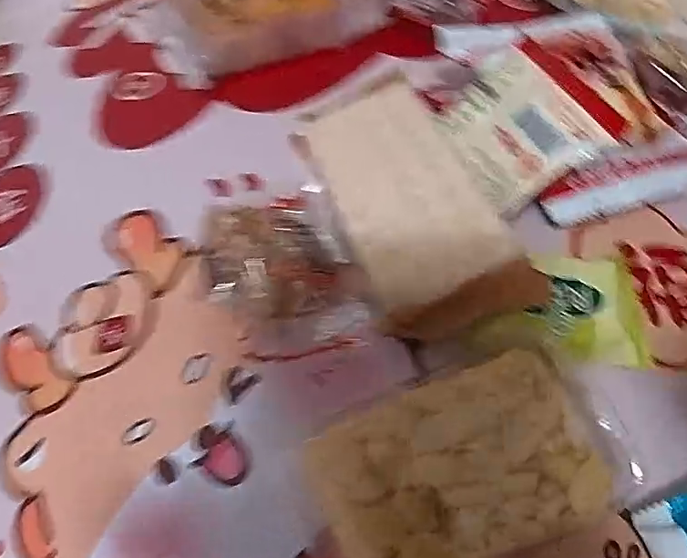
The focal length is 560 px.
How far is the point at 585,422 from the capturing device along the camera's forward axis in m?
0.16

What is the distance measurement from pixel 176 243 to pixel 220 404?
0.267 ft

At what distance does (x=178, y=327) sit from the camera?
0.714 ft

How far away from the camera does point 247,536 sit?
171 mm

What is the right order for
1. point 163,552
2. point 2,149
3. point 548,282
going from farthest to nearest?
point 2,149 > point 548,282 > point 163,552

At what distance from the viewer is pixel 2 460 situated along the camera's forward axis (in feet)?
0.62

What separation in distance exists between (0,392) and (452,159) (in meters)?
0.21

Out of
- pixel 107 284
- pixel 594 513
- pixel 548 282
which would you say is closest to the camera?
pixel 594 513

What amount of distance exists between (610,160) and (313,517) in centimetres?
19.1

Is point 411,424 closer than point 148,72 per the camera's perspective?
Yes

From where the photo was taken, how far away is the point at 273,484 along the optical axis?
18.0 centimetres

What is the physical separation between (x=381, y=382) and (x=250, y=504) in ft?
0.21

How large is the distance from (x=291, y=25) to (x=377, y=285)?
172mm

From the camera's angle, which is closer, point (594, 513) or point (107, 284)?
point (594, 513)

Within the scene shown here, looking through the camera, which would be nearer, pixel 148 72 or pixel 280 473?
pixel 280 473

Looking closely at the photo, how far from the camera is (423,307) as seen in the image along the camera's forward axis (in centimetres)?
19.3

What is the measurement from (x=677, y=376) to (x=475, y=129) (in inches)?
5.00

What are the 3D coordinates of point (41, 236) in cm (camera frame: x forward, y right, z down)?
(25.5, -14.9, -2.9)

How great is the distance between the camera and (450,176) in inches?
8.46

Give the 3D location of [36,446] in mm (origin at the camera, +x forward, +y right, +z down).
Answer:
(193, -123, 62)

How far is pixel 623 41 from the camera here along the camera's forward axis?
0.30m

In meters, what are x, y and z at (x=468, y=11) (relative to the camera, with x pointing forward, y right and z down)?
(0.315, 0.079, -0.169)

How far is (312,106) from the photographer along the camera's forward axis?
28.6 cm
